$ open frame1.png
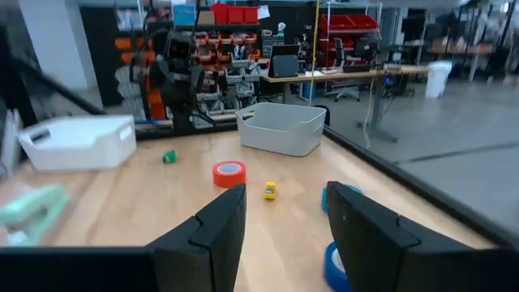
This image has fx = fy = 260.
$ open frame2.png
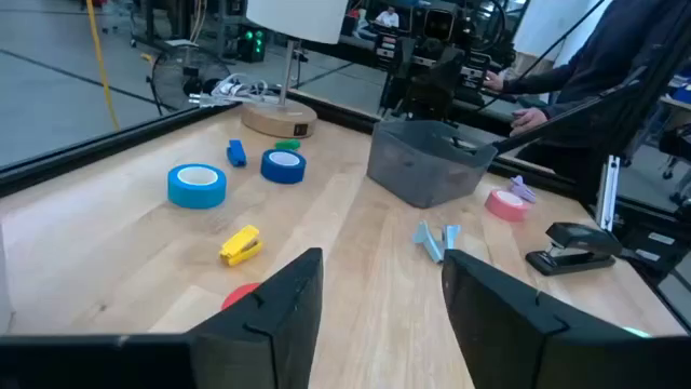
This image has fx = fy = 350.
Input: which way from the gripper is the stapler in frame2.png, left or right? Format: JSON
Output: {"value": "right"}
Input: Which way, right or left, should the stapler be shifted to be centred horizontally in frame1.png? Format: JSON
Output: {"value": "right"}
